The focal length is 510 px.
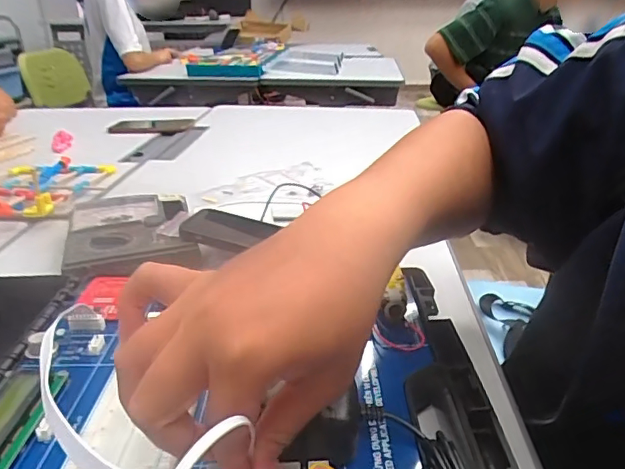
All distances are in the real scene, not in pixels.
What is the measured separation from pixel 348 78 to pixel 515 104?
4.393 feet

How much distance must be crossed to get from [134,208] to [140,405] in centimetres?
40.7

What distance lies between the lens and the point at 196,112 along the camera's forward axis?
1107 mm

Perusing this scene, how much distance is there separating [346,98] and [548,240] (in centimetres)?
131.4

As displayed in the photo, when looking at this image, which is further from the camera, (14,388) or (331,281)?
(14,388)

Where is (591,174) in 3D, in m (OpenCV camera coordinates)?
(0.149, -0.032, 0.266)

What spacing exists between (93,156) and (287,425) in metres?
0.93

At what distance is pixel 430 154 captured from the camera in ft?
1.01

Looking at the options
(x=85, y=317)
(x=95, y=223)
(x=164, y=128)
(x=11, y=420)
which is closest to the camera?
(x=11, y=420)

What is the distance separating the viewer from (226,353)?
194mm

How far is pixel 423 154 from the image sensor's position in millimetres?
309

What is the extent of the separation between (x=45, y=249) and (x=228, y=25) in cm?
222.3

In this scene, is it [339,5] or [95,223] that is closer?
[95,223]

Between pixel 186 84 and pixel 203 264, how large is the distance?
1279 millimetres

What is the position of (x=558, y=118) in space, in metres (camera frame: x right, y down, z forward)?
(0.136, -0.064, 0.277)

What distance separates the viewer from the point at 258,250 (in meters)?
0.23

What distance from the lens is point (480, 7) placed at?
52.57 inches

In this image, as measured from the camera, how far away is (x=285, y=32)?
6.577 ft

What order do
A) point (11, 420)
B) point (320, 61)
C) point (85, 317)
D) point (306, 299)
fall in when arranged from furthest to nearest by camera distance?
point (320, 61)
point (85, 317)
point (11, 420)
point (306, 299)

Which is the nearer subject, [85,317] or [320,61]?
[85,317]

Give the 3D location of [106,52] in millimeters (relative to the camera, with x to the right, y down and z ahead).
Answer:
(-741, -657, 1880)

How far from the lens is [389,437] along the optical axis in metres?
0.28

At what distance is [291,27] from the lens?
77.58 inches
